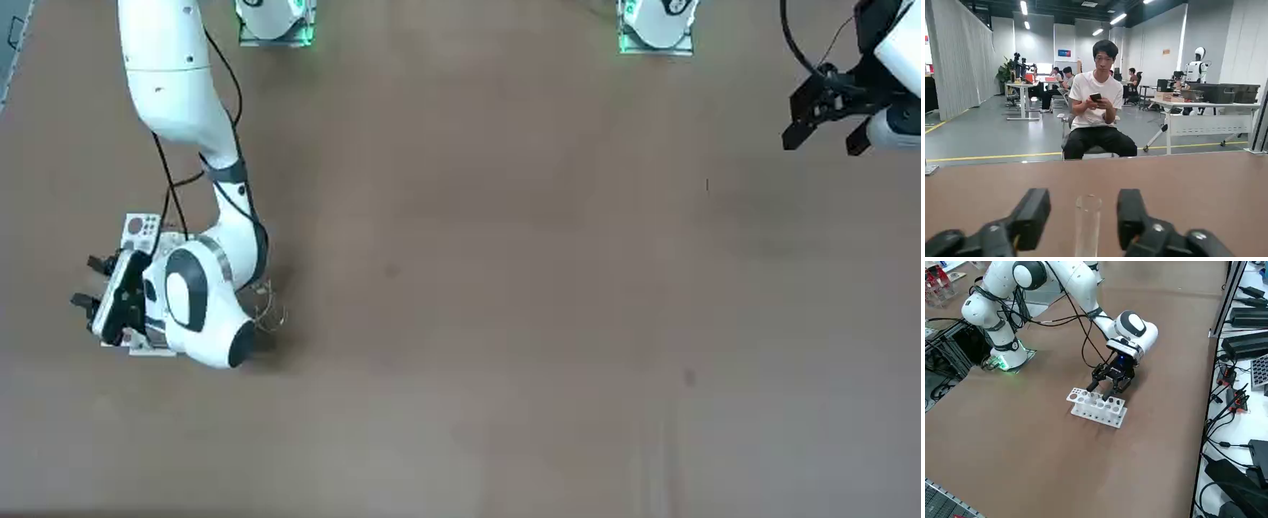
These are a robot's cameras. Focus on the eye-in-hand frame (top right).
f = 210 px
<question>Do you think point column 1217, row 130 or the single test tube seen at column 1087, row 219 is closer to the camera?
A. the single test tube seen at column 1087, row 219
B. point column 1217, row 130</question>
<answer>A.</answer>
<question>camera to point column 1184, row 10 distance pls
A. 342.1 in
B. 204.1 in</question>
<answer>B.</answer>
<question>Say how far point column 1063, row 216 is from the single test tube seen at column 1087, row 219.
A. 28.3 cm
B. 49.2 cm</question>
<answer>A.</answer>
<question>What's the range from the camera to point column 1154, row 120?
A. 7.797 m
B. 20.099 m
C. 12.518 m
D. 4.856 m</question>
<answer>D.</answer>
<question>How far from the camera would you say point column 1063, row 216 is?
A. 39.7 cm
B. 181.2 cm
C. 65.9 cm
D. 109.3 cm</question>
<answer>A.</answer>
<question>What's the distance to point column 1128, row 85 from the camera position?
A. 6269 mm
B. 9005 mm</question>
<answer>A.</answer>
